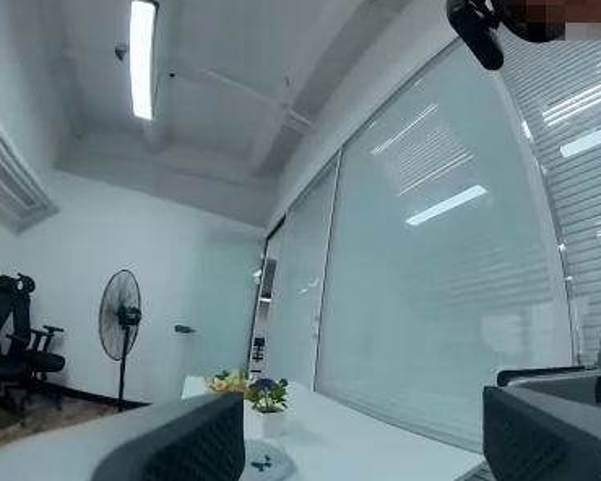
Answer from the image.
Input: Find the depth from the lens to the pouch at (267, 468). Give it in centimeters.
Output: The depth is 32.5 cm.
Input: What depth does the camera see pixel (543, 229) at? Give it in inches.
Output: 14.0 in.
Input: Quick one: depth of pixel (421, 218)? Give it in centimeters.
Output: Pixel (421, 218) sits about 78.1 cm away.
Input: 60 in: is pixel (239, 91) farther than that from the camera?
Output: yes
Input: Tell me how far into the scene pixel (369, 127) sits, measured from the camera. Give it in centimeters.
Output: 143.7 cm or so.
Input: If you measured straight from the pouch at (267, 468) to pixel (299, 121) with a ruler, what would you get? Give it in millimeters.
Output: That's roughly 2772 mm.
